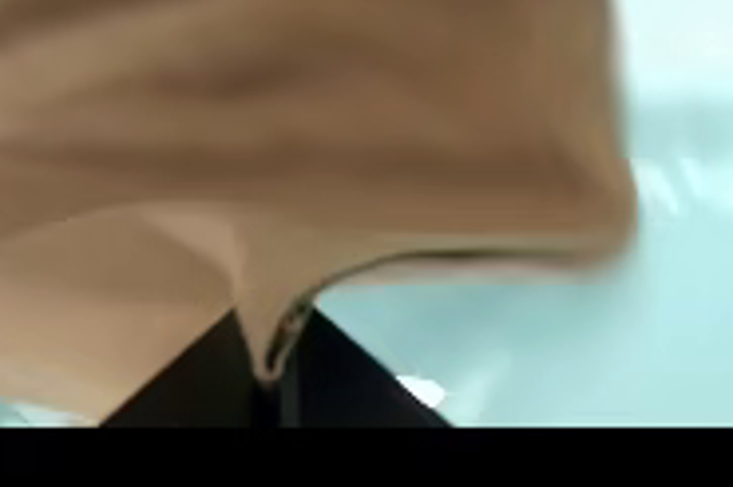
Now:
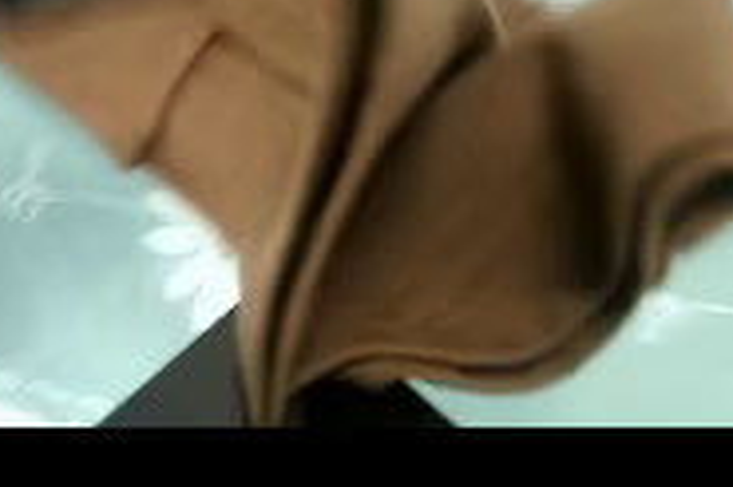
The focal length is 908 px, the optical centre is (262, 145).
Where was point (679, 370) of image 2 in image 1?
out of view
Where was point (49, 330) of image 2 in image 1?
out of view
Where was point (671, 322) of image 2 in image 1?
out of view
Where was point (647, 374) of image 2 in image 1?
out of view
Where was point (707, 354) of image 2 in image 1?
out of view
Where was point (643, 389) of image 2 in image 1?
out of view
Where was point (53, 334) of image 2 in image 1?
out of view
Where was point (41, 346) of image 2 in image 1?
out of view
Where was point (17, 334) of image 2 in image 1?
out of view
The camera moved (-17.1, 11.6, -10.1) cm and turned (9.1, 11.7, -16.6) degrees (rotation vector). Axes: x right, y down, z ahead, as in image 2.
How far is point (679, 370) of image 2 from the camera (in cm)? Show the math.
Same point in image 1: out of view, so can't triangulate
Estimated depth ~ 34.7 cm
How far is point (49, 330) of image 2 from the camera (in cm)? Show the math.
Same point in image 1: out of view, so can't triangulate
Estimated depth ~ 49.9 cm
